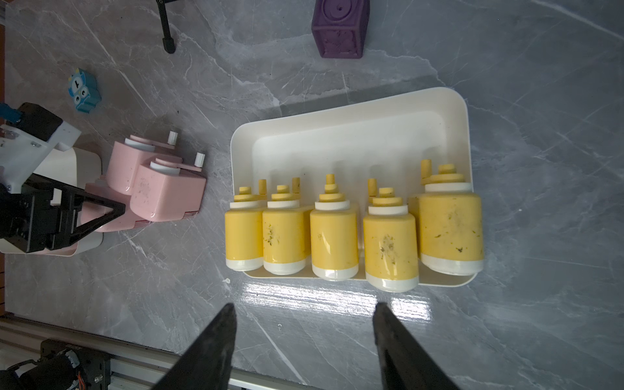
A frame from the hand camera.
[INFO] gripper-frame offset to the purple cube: Right by 3.7cm, up by 13.9cm, forward by 22.8cm
